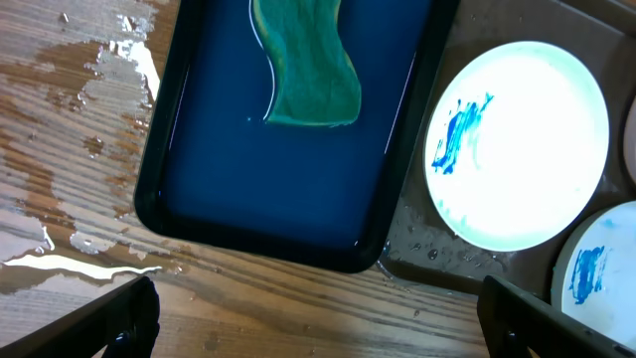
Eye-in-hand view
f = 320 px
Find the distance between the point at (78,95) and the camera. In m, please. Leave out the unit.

0.236

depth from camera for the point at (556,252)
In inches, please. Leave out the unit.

13.2

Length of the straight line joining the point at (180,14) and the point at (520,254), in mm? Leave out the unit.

369

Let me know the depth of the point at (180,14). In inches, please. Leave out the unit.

8.5

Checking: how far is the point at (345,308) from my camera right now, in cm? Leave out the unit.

30.4

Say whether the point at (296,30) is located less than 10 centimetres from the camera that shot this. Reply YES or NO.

NO

